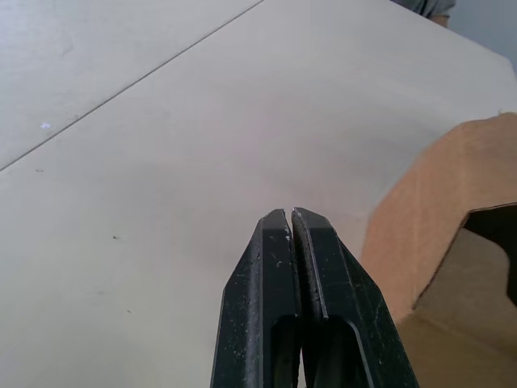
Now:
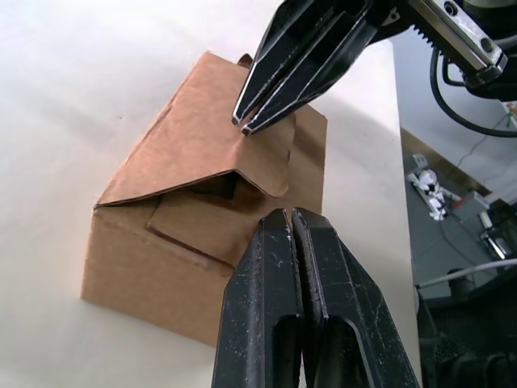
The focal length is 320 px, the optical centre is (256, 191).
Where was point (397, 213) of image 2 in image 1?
out of view
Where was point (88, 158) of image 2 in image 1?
hidden
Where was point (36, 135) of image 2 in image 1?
hidden
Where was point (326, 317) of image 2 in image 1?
on the gripper
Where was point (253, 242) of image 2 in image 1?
on the gripper
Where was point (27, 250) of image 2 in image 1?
hidden
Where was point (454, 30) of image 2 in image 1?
out of view
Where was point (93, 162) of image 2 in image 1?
hidden
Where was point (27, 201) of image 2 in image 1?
hidden
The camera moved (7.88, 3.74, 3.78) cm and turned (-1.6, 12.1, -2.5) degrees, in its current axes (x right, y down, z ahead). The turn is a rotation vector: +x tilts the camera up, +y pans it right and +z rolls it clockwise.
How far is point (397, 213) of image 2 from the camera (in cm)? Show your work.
In image 1: out of view, so can't triangulate
Depth ≈ 23.9 cm
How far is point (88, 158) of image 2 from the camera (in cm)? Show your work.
In image 1: hidden, so can't triangulate
Depth ≈ 15.5 cm
